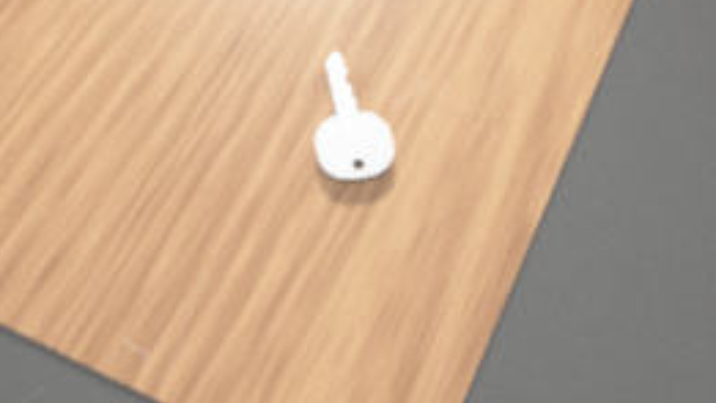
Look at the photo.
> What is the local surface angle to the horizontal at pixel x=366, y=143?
0°
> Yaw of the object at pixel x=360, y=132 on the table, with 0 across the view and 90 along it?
80°
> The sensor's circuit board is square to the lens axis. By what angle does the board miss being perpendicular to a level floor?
62°
